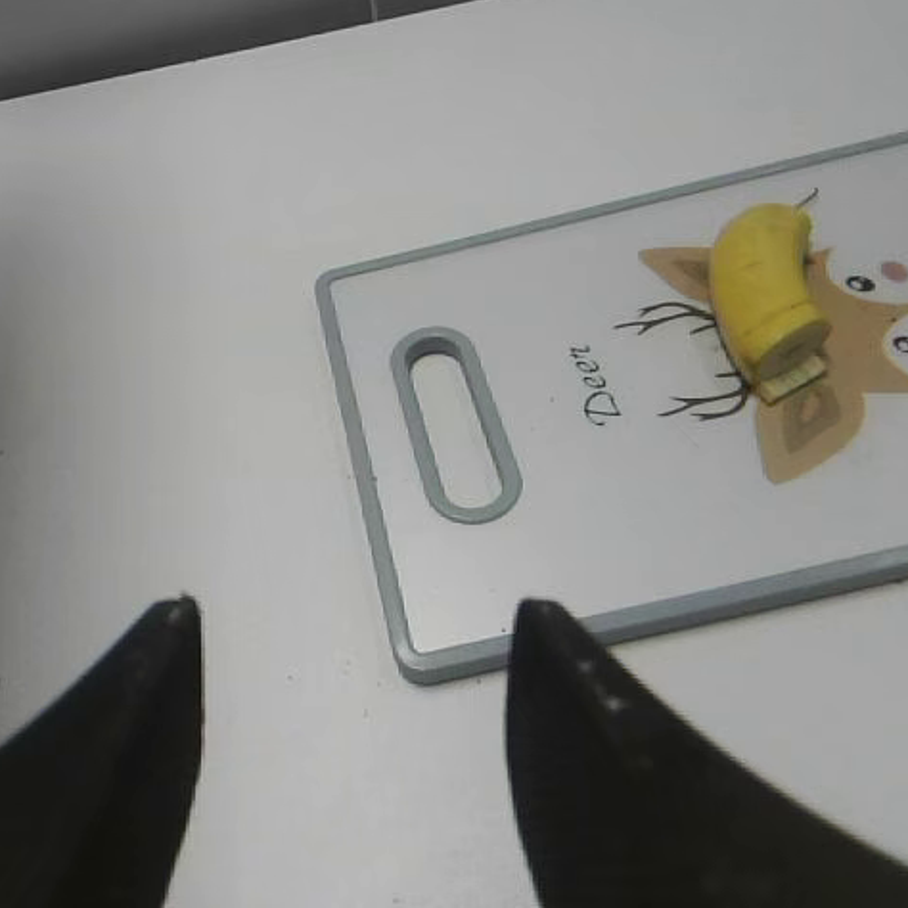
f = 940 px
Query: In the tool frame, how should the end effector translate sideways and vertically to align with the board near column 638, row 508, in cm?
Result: 11.4 cm to the right; 8.8 cm down
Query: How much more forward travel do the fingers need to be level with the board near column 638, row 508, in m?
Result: 0.231 m
